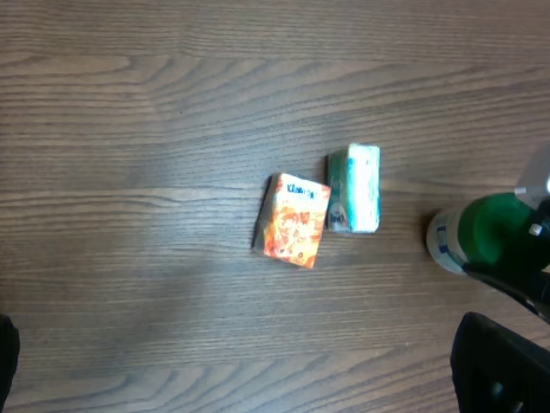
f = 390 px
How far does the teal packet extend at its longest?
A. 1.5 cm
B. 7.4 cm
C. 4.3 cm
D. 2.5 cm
B. 7.4 cm

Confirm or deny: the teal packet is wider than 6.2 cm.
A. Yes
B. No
B. No

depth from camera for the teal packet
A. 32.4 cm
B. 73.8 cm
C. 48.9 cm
A. 32.4 cm

